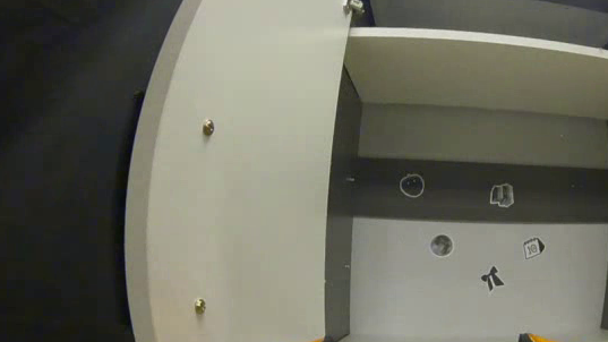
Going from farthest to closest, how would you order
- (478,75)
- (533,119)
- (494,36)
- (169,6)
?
1. (169,6)
2. (533,119)
3. (478,75)
4. (494,36)

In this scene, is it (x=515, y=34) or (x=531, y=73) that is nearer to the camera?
(x=531, y=73)

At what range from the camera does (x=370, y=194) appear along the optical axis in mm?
609

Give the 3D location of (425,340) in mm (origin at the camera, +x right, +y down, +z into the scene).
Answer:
(186, 332, 534)

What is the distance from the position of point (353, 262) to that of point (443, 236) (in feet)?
0.532

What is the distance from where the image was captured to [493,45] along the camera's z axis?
343 mm

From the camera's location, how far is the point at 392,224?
591mm

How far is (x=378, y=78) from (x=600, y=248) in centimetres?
51.7

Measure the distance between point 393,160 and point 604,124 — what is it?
16.25 inches

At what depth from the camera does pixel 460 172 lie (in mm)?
569

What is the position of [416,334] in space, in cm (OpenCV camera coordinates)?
(17.4, 32.4, 54.8)

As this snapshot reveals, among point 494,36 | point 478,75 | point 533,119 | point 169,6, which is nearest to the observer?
point 494,36

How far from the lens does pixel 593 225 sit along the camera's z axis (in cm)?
47.7

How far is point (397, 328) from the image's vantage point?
1.833 feet

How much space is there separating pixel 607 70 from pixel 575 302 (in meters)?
0.466

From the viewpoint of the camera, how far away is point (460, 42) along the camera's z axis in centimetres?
34.9

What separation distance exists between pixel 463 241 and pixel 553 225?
0.166 m

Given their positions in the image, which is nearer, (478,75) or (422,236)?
(478,75)

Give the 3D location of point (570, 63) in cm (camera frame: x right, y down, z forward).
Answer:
(31.1, -16.0, 33.7)

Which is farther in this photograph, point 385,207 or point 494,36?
point 385,207

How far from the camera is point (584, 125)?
507 mm

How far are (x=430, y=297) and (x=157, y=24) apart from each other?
88.1 cm

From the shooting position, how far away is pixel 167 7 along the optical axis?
2.525 ft
